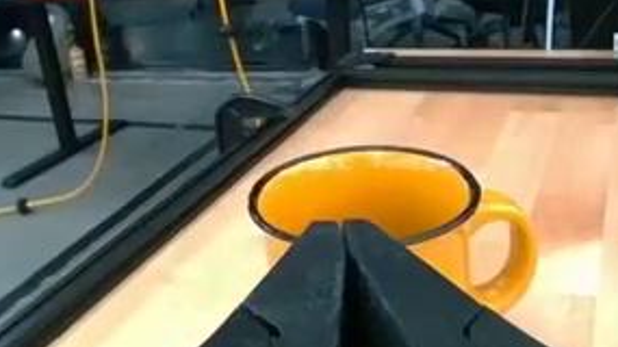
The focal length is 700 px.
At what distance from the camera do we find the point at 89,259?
0.469 meters

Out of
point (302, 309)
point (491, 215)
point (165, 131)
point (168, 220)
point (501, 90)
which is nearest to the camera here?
point (302, 309)

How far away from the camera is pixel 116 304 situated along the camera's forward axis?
441mm

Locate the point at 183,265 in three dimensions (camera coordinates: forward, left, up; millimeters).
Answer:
(481, 87, -63)

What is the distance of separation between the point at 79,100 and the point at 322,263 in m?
3.871

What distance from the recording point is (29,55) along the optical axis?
165.69 inches

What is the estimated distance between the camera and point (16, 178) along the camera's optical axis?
283.5 centimetres

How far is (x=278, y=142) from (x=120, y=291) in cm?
26.5

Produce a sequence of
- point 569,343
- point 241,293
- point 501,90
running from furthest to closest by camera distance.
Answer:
1. point 501,90
2. point 241,293
3. point 569,343

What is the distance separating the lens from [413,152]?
1.268 ft

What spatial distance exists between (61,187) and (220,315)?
252.5cm

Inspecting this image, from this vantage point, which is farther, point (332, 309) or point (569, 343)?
point (569, 343)

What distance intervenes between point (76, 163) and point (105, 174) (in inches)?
8.39

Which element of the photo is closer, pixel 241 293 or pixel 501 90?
pixel 241 293

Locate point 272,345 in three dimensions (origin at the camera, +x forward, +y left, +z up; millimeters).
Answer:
(69, 4, -17)

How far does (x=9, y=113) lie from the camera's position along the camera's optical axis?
375.8cm

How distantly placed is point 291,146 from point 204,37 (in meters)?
3.195

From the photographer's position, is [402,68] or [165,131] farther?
[165,131]

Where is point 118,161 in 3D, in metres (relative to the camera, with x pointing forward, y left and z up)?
(2.967, 0.820, 0.052)

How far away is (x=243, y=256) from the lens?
48.4 centimetres

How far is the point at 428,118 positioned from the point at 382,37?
100.45 inches

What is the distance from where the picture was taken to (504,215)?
1.163ft

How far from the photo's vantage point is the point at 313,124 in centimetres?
72.3
